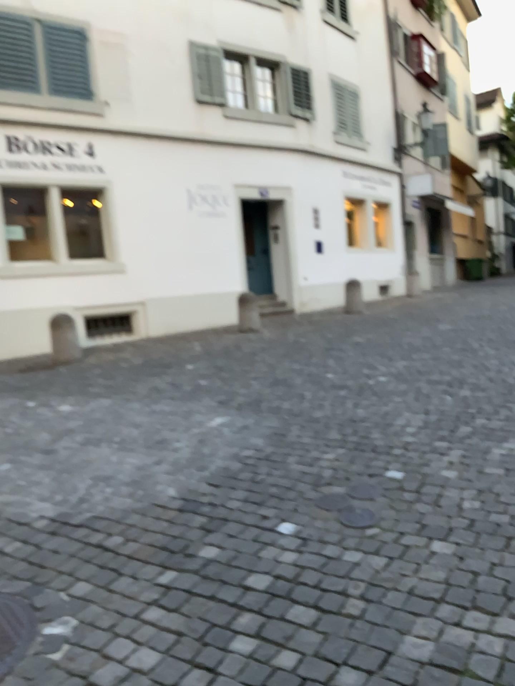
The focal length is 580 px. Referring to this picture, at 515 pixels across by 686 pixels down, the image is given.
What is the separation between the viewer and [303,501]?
2.93 metres

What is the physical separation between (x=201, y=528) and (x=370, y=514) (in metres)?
0.80

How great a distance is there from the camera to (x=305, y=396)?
4.72 m

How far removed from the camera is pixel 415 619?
77.9 inches

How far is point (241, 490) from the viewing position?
3.12m

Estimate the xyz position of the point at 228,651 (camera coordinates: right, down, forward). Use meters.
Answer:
(-0.09, 1.06, 1.94)

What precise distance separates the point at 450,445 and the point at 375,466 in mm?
531

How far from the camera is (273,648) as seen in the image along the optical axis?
193 centimetres

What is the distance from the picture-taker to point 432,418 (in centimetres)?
393

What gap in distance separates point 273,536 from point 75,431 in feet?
7.46

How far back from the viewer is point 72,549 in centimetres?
270

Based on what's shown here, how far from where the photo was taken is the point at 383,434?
12.2 feet

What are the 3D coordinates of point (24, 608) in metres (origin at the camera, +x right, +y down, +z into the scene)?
(-0.92, 1.09, 2.31)

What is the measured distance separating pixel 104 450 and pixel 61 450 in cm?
33

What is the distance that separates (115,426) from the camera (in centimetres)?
441

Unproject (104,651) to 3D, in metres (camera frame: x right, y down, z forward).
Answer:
(-0.52, 1.09, 2.00)

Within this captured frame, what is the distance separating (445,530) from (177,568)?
1163 millimetres
